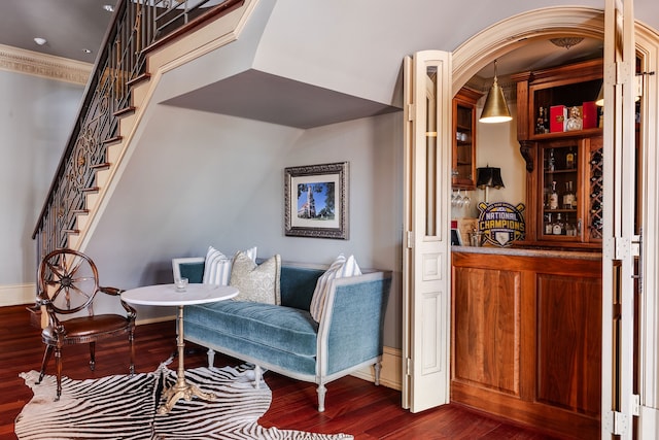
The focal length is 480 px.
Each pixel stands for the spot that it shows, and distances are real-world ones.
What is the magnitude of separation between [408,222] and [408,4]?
1.32 metres

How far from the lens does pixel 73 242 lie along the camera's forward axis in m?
4.25

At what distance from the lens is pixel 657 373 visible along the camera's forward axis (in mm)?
2336

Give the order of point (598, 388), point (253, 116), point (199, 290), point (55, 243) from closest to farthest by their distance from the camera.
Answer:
point (598, 388)
point (199, 290)
point (253, 116)
point (55, 243)

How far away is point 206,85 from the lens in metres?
2.95

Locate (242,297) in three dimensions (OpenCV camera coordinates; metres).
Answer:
(-0.72, 0.64, 3.96)

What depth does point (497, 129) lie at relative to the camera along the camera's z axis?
193 inches

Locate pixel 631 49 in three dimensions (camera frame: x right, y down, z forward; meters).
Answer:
(1.40, -0.79, 2.21)

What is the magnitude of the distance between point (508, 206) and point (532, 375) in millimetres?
2216

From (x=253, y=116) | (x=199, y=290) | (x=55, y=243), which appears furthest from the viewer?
(x=55, y=243)

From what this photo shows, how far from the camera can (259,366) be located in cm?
336

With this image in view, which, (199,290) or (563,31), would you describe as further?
(199,290)

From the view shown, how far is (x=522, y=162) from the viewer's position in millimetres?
4730

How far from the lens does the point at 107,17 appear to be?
501 centimetres

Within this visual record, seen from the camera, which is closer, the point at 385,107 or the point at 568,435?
the point at 568,435

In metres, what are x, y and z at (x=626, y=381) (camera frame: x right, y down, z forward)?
(1.40, 0.76, 2.25)

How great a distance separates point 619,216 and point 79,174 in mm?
4293

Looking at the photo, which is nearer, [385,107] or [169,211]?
[385,107]

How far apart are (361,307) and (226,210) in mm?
2235

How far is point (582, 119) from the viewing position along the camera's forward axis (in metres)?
4.34

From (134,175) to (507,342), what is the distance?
3031mm

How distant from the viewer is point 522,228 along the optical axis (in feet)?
15.3

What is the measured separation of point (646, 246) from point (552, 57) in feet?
8.60
